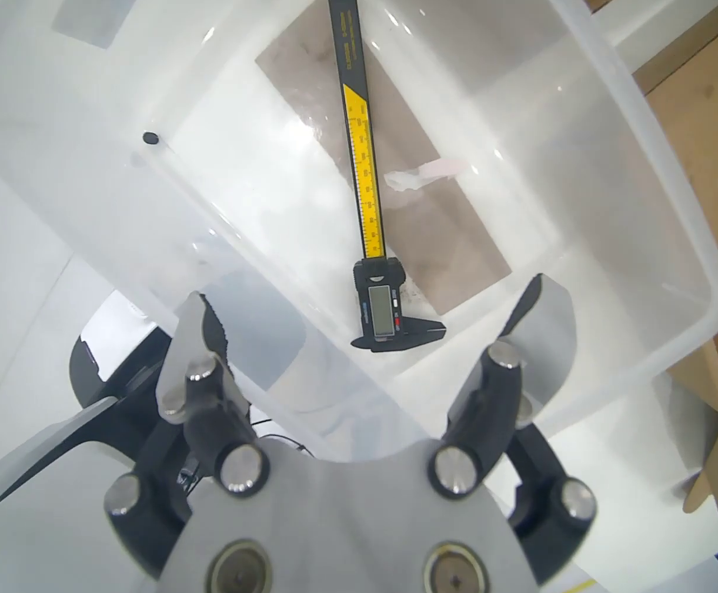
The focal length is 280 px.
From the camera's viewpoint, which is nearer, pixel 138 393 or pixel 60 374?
pixel 138 393

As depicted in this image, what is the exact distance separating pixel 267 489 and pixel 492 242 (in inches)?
7.72

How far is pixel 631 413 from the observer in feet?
0.829

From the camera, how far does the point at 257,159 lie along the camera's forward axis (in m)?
0.183

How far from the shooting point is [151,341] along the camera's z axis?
26.82 inches

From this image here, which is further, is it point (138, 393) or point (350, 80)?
point (138, 393)

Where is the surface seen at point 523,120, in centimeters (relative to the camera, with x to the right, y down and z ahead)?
(9.3, -9.9, 15.0)

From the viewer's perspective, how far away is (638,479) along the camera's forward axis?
28.7 cm

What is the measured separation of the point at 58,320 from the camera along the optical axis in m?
1.050

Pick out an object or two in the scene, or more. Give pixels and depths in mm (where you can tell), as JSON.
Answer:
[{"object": "clear plastic bin", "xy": [647, 156]}, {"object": "digital caliper", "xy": [364, 175], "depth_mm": 176}]

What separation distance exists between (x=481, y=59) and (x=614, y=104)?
7.8 centimetres

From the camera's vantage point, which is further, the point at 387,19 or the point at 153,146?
the point at 153,146

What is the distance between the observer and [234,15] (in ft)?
0.494

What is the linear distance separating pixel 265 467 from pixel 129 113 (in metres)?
0.241

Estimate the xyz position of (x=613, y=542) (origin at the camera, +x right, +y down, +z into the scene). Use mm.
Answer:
(320, 311, 334)

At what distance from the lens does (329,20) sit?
15.0 cm

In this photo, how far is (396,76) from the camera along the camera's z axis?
0.525ft

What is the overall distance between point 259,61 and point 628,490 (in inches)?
20.61
